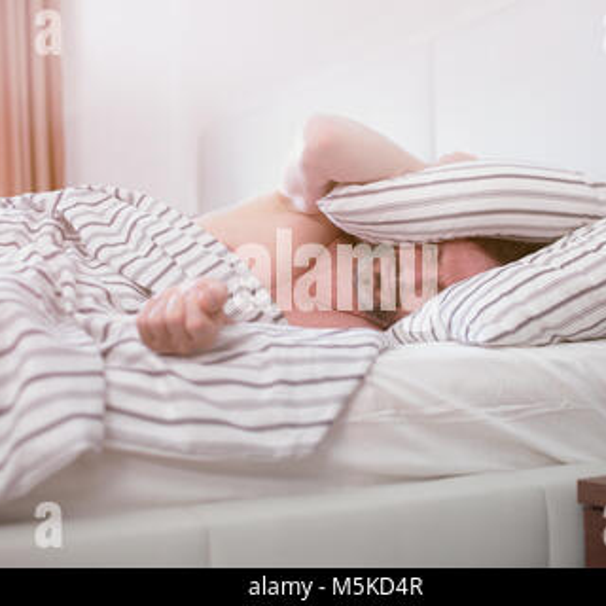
From the lens, the striped pillow at 572,281 is about 1.82 m away.
The white mattress is at a depth of 1.62 m.
